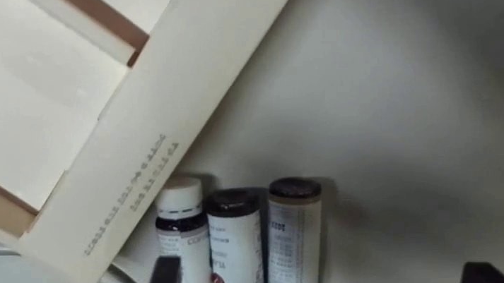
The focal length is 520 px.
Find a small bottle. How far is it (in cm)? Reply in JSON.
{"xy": [231, 204], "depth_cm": 23.2}
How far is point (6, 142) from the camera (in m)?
0.228
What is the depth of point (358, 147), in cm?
24.1
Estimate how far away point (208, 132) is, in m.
0.235
